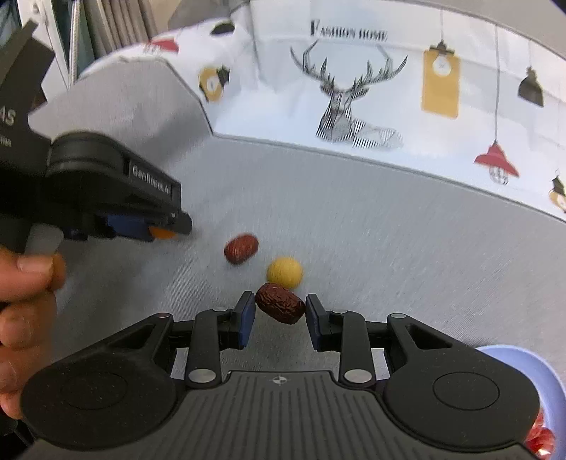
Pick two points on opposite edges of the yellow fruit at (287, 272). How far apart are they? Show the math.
Real size ≈ 2.7 cm
Edge pixels: (269, 265), (301, 277)
Apparent size = √((301 − 269)² + (277 − 265)²) = 34 px
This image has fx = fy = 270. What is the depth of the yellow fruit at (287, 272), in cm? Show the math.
Distance = focal length × real size ÷ apparent size = 270 × 2.7 ÷ 34 = 21.4 cm
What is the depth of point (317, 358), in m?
0.177
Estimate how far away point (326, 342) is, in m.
0.097
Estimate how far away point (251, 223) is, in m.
0.266
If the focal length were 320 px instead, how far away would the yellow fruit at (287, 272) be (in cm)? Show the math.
Distance = focal length × real size ÷ apparent size = 320 × 2.7 ÷ 34 = 25.4 cm
